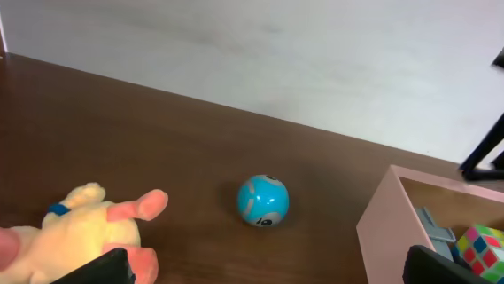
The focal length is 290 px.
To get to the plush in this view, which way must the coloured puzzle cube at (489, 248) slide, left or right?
left

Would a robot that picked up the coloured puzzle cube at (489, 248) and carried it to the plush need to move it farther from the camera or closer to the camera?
closer

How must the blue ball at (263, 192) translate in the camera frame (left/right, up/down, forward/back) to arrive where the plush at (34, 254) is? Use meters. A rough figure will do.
left 0.16, down 0.03, back 0.11

